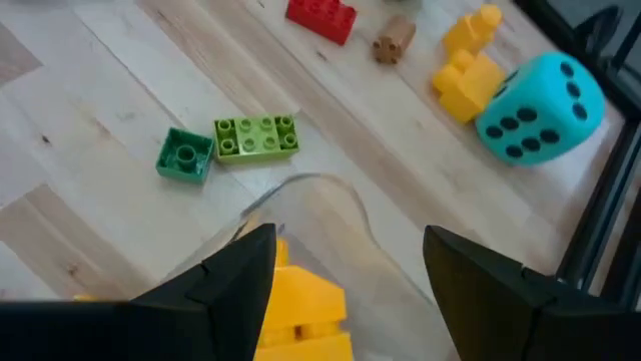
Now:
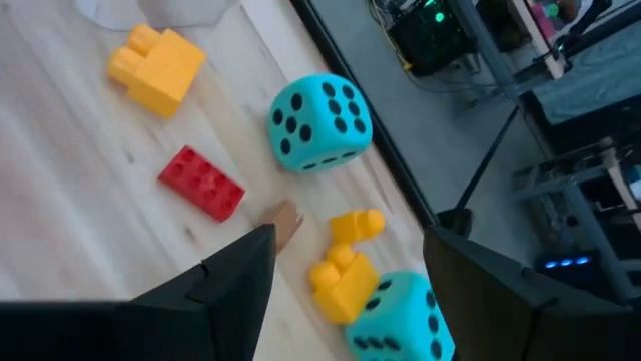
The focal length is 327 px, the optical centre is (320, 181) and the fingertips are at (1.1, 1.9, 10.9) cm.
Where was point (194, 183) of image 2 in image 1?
[314, 8]
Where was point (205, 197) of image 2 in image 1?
[326, 20]
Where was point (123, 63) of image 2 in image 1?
out of view
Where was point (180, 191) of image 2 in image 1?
[305, 25]
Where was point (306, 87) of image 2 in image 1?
out of view
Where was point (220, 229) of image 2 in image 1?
[343, 51]
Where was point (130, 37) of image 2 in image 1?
out of view
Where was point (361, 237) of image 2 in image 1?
[477, 37]
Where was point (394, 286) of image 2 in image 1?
[520, 72]
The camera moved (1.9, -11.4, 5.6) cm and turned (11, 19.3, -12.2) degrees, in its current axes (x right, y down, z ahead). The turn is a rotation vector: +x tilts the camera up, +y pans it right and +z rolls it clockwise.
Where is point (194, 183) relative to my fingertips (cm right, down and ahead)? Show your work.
Match in image 1: (314, 8)
Lens distortion: small
Corrected for the turn = (314, 8) rotated by (-11, -19.3, 12.2) degrees = (235, 67)
Parallax in y = 67 − 183 = -116 px
Pixels from centre = 67 − 181 = -114 px
Depth = (focal length × move down − pixels from centre × move ahead) ÷ parallax = (327 × (-11.4) − (-114) × 5.6) ÷ (-116) = (-3727.8 − (-638.4)) ÷ (-116) = -3089.4 ÷ (-116) = 26.6 cm
Right of the camera = (x − centre x) × depth ÷ focal length = (194 − 320) × 26.6 ÷ 327 = -10.2 cm
Down from the camera = (y − centre y) × depth ÷ focal length = (183 − 181) × 26.6 ÷ 327 = 0.2 cm
Offset = (right, down, depth) − fingertips = (-10.2, 0.2, 26.6) − (1.1, 1.9, 10.9) = (-11.3, -1.7, 15.7) cm
If I closed now, would that point be between the fingertips? no
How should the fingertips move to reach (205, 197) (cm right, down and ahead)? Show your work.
Match in image 1: (326, 20)
Lens distortion: small
Corrected for the turn = (326, 20) rotated by (-11, -19.3, 12.2) degrees = (244, 81)
Parallax in y = 81 − 197 = -116 px
Pixels from centre = 81 − 181 = -100 px
Depth = (focal length × move down − pixels from centre × move ahead) ÷ parallax = (327 × (-11.4) − (-100) × 5.6) ÷ (-116) = (-3727.8 − (-560)) ÷ (-116) = -3167.8 ÷ (-116) = 27.3 cm
Right of the camera = (x − centre x) × depth ÷ focal length = (205 − 320) × 27.3 ÷ 327 = -9.6 cm
Down from the camera = (y − centre y) × depth ÷ focal length = (197 − 181) × 27.3 ÷ 327 = 1.3 cm
Offset = (right, down, depth) − fingertips = (-9.6, 1.3, 27.3) − (1.1, 1.9, 10.9) = (-10.7, -0.6, 16.4) cm
If I closed now, would that point be between the fingertips? no
